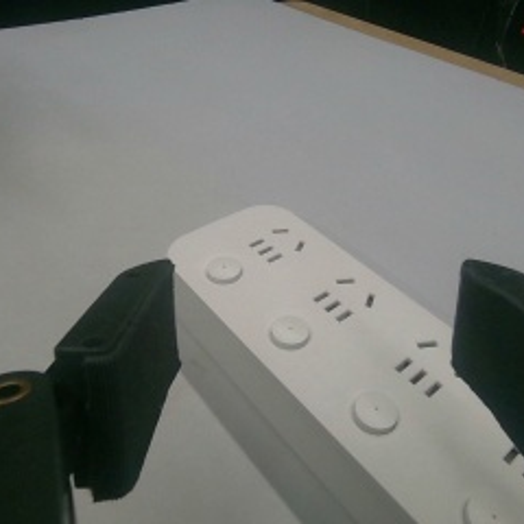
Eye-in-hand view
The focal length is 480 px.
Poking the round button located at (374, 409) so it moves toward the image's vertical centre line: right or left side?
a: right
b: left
a
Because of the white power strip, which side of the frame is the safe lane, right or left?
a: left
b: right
a
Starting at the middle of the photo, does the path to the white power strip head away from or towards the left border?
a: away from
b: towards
a
